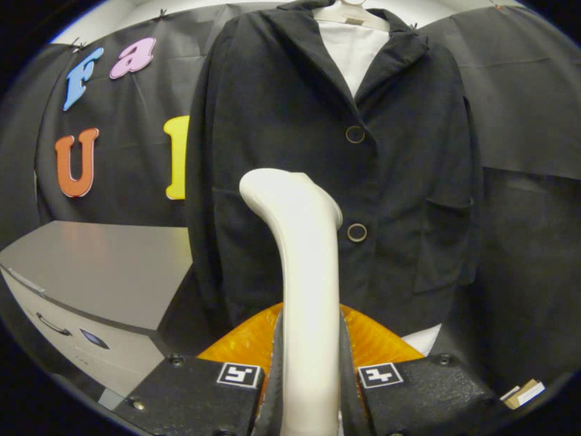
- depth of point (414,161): 9.7 inches
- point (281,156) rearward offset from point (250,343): 5.6 inches
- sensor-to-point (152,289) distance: 8.7 inches
